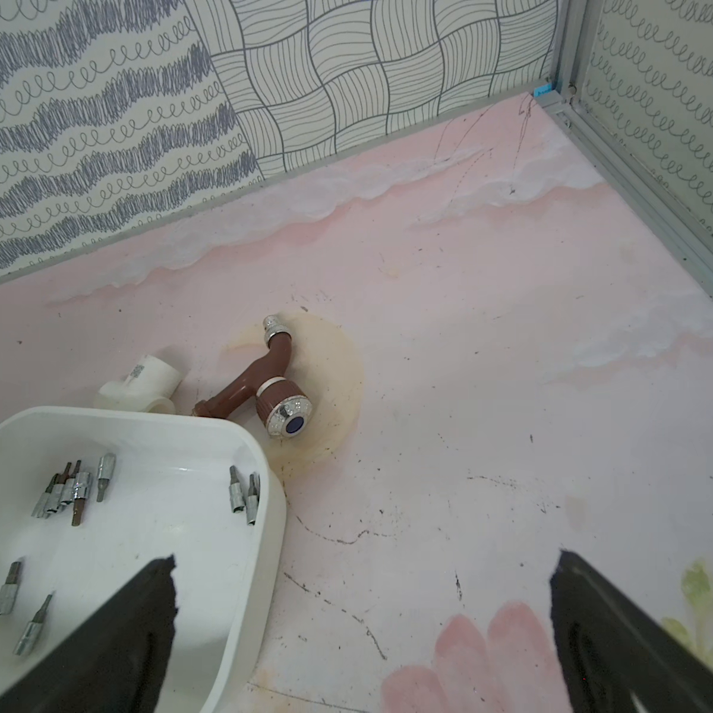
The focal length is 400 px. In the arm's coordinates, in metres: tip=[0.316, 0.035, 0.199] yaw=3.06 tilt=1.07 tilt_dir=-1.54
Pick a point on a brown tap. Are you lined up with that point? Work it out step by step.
Brown tap: pixel (282, 402)
Spot straight below the gripper: (422, 614)
Offset right in the image: about -0.088 m
Offset up in the image: about 0.122 m
Image right, in the arm's axes = (cos(yaw), sin(yaw)) = (cos(3.06), sin(3.06)) = (-0.997, 0.082)
Image up, in the arm's axes = (-sin(yaw), cos(yaw)) = (-0.082, -0.997)
Move = offset right * image right + offset up * image up = -0.088 * (-0.997, 0.082) + 0.122 * (-0.082, -0.997) = (0.078, -0.129) m
Target = tip + move = (0.316, 0.035) + (0.078, -0.129) = (0.394, -0.094) m
Distance to move = sqrt(0.078^2 + (-0.129)^2) = 0.151 m
Lined up (within 0.02 m)? 0.151 >= 0.02, so no
